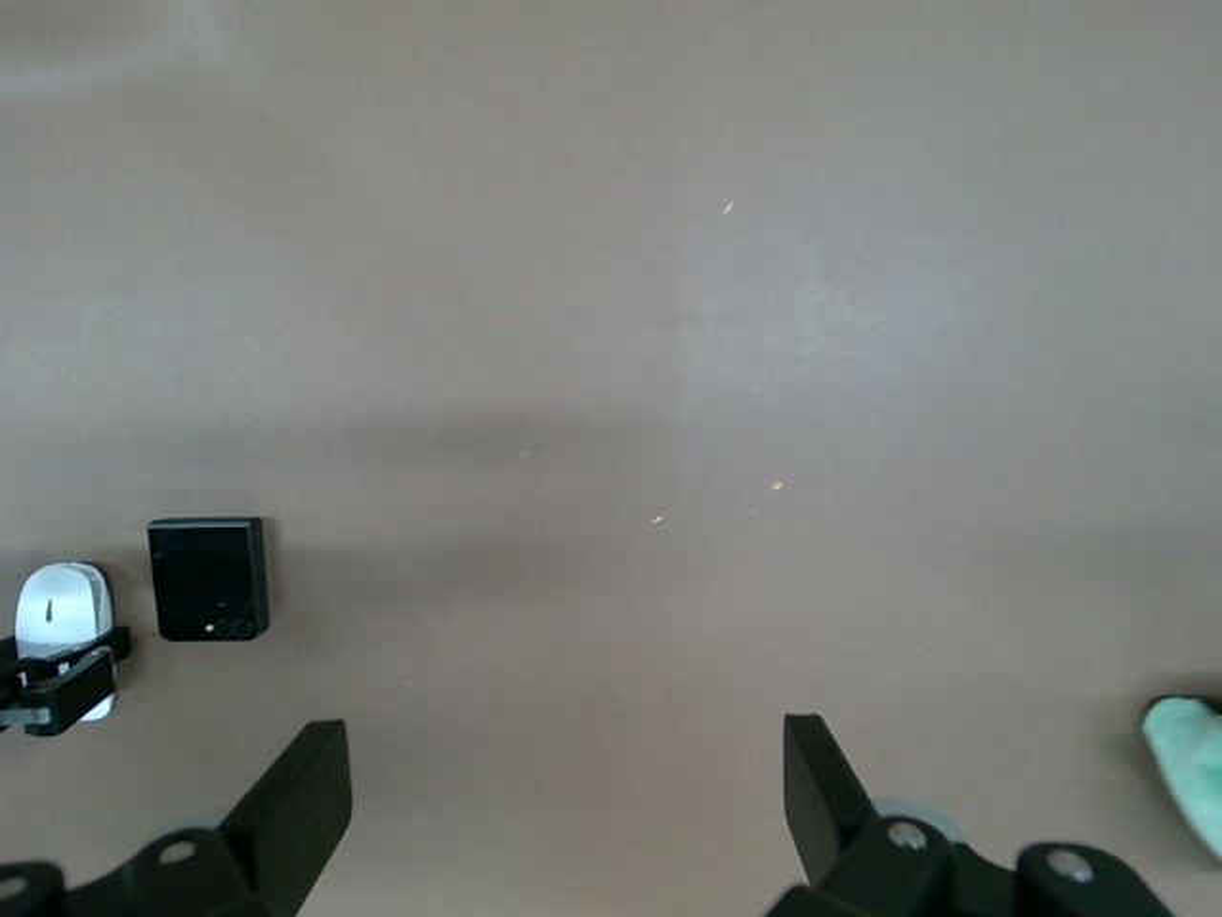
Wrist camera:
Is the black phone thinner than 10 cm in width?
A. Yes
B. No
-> A
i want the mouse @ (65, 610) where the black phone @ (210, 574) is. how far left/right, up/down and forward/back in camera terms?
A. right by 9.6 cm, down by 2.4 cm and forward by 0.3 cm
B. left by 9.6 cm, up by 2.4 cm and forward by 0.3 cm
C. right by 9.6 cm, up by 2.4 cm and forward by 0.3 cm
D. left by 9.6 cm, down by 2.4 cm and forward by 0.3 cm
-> C
